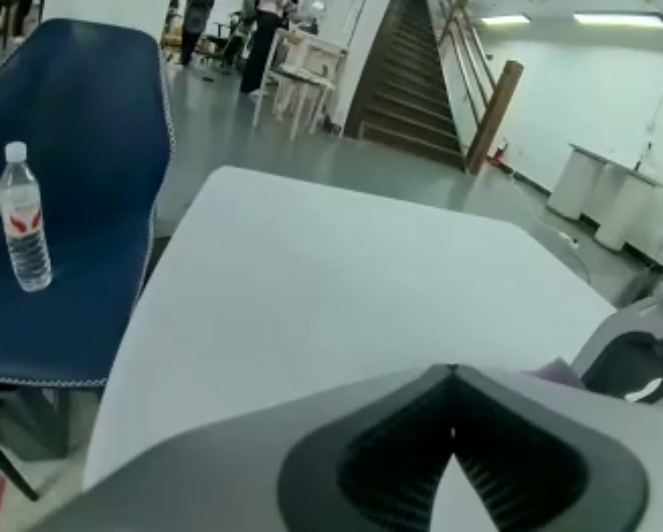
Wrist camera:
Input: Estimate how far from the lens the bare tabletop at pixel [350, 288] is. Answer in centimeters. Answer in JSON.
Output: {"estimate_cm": 31}
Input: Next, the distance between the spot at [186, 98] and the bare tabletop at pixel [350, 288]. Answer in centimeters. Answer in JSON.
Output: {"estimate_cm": 291}
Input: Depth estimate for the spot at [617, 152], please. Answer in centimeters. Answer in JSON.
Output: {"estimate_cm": 197}
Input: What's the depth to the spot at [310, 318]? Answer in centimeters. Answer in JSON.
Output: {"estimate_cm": 27}
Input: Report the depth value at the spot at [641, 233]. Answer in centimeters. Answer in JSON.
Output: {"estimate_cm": 180}
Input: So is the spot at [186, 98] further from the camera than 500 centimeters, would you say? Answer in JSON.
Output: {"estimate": false}
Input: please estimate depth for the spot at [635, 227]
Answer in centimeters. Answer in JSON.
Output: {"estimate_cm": 186}
